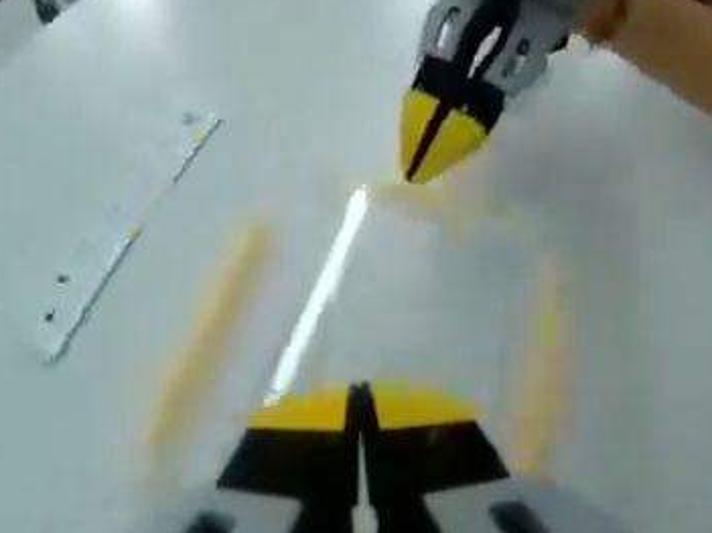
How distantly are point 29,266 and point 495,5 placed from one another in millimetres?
406

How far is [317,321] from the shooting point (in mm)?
267

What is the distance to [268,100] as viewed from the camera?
400 mm

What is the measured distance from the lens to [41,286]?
0.28 metres

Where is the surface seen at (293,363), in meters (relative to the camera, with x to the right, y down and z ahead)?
(-0.037, 0.059, 0.251)

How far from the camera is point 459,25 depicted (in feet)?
0.69

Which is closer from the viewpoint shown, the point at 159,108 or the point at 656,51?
the point at 656,51

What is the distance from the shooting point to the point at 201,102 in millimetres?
404

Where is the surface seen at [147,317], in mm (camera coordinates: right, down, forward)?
(-142, 40, 268)

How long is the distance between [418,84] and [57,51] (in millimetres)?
687

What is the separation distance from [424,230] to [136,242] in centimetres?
22.1

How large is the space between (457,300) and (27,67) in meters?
0.76

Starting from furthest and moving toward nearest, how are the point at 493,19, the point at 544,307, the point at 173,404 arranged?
the point at 544,307, the point at 173,404, the point at 493,19

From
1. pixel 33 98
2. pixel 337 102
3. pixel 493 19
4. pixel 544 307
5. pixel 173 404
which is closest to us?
pixel 493 19

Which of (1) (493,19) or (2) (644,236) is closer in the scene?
(1) (493,19)

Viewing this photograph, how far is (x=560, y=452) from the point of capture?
208 mm

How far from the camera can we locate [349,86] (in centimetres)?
40.8

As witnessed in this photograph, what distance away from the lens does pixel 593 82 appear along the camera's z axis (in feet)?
1.33

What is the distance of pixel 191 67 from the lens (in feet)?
1.48

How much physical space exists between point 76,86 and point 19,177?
181mm

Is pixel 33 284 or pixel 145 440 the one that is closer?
pixel 145 440

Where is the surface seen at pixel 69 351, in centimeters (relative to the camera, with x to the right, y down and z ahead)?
(-19.9, 7.0, 25.0)

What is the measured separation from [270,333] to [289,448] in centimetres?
18.8
